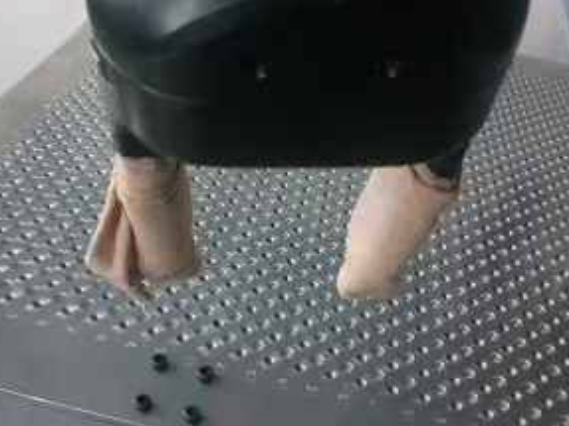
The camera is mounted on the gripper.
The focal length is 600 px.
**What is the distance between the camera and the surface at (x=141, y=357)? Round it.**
38 centimeters

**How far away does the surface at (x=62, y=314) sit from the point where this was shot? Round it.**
40 centimeters

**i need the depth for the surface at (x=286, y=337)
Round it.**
41 centimeters

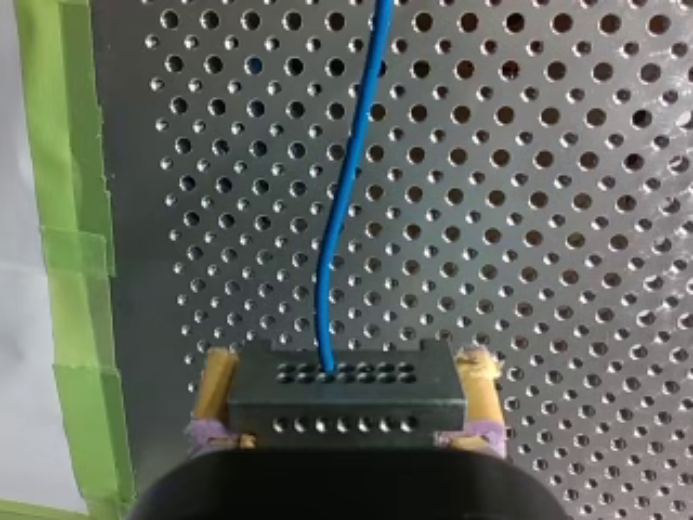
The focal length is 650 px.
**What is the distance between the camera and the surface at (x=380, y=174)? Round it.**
33 centimeters

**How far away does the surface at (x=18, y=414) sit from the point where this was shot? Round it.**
41 centimeters

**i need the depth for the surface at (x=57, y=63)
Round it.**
32 centimeters

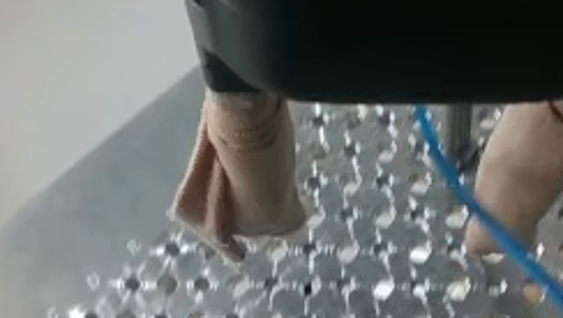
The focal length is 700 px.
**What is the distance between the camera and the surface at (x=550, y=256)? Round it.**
25 centimeters

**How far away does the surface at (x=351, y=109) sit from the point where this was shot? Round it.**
30 centimeters

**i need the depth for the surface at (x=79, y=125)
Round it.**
117 centimeters

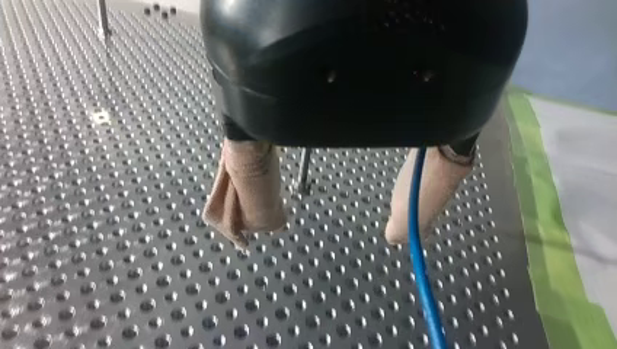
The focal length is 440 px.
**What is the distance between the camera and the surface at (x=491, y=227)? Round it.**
39 centimeters

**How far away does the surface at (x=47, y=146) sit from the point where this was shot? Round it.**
39 centimeters

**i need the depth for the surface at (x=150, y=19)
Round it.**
68 centimeters

